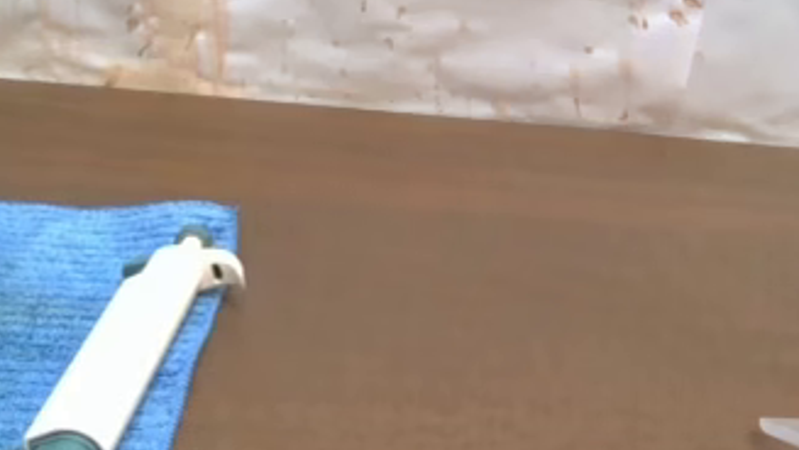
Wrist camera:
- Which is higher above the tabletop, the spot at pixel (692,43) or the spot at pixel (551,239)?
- The one that's higher is the spot at pixel (692,43).
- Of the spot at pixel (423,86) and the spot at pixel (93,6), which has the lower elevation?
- Of the spot at pixel (423,86) and the spot at pixel (93,6), the spot at pixel (423,86) is lower.
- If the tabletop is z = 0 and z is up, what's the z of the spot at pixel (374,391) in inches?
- The spot at pixel (374,391) is 0.0 in above the tabletop.
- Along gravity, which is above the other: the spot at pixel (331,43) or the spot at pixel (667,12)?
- The one that's higher is the spot at pixel (667,12).
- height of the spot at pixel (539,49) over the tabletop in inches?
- Measured up from the tabletop, the spot at pixel (539,49) is at 2.3 in.
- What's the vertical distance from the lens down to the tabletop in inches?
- The lens's height over the tabletop is 9.8 in.
